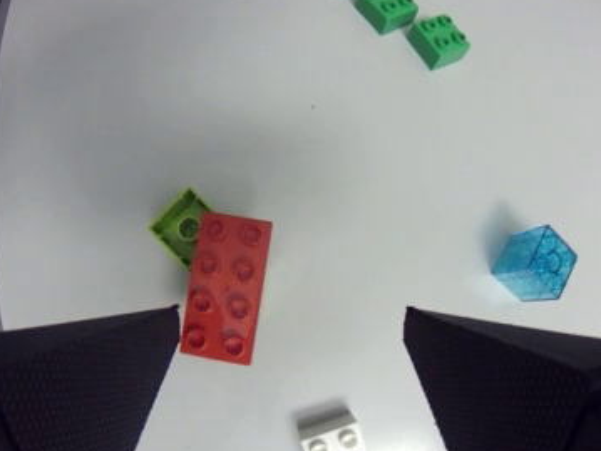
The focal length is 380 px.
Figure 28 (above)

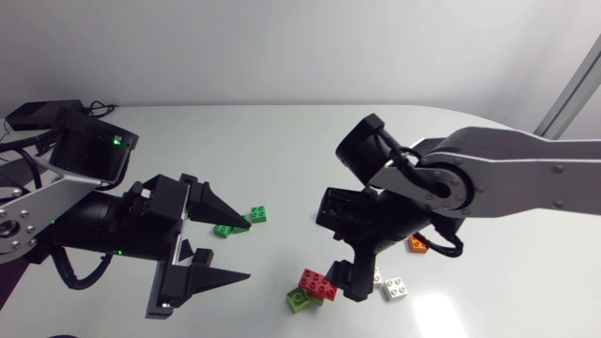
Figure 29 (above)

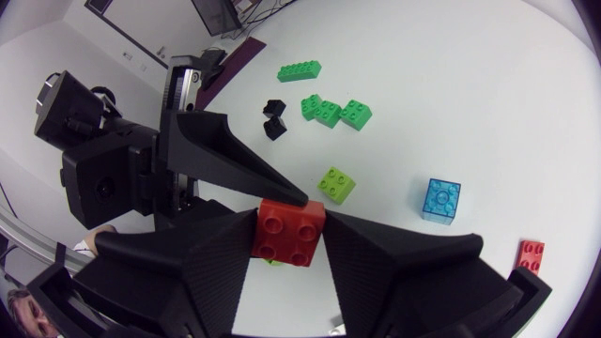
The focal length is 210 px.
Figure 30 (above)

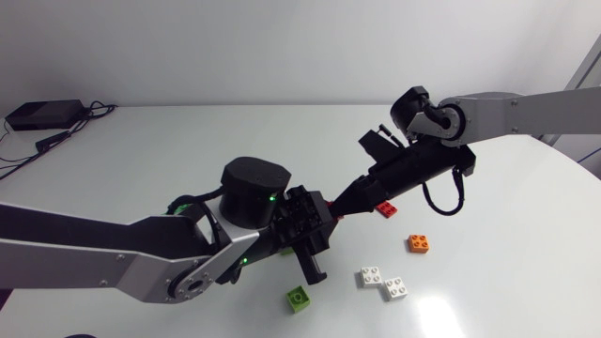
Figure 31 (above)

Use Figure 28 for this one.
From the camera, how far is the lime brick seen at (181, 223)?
approx. 190 mm

